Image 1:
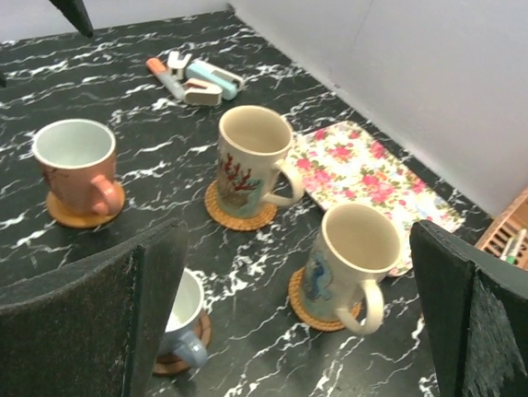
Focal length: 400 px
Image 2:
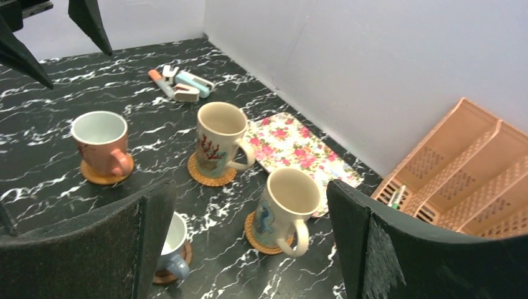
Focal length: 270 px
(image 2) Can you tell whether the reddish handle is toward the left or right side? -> left
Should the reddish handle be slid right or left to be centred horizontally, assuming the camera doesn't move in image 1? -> right
